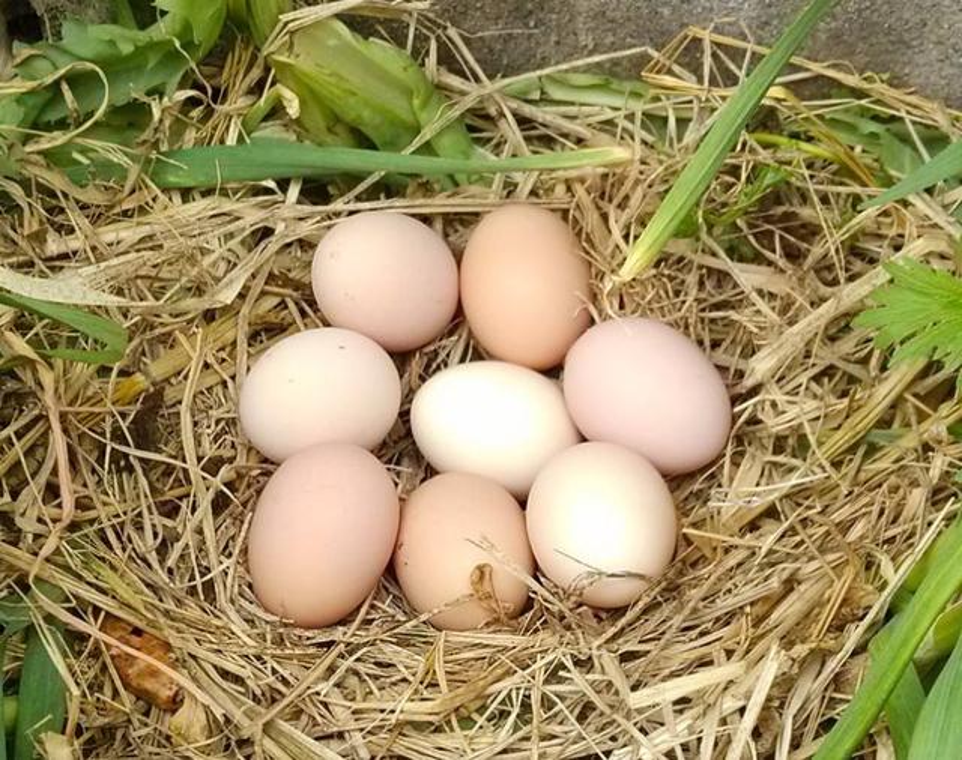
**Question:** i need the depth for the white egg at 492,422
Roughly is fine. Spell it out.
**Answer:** seventy-one centimetres

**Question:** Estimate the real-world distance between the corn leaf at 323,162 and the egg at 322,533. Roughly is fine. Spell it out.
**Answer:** thirteen centimetres

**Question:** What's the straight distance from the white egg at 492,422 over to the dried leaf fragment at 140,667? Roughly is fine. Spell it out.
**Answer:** fourteen centimetres

